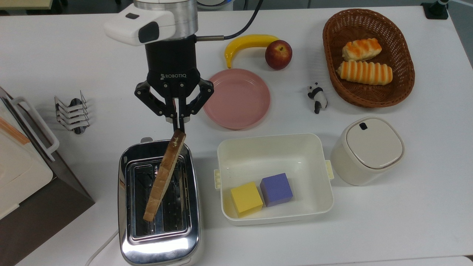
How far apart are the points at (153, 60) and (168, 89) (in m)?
0.055
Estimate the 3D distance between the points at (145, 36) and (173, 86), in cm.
11.6
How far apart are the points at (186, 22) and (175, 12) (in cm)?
2.3
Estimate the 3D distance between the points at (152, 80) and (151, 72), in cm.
1.2
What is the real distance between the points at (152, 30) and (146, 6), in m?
0.035
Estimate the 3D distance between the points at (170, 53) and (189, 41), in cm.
3.4
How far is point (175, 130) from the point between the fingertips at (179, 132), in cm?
1.7
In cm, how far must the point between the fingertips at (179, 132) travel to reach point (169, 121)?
3.2
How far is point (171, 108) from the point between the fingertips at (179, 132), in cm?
5.9
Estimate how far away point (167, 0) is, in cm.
43.0
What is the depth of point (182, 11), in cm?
43.9
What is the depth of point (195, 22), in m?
0.465
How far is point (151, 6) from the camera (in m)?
0.428
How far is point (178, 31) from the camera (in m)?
0.450
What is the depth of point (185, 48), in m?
0.476
